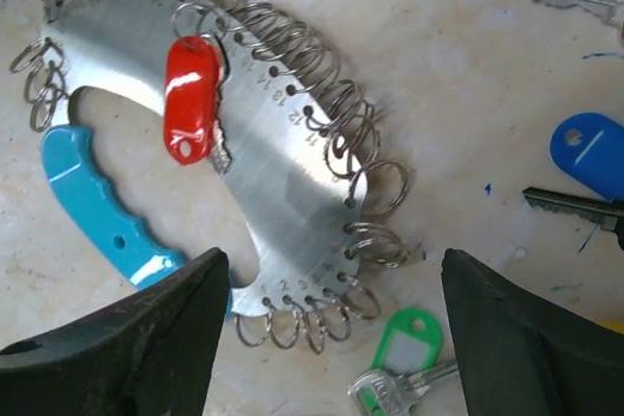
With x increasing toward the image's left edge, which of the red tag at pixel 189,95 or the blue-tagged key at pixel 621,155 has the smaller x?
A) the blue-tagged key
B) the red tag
A
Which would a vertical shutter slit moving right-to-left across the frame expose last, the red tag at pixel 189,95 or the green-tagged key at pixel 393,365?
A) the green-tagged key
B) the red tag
B
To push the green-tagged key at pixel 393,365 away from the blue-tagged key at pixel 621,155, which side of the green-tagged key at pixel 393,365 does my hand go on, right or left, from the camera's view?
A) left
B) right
B
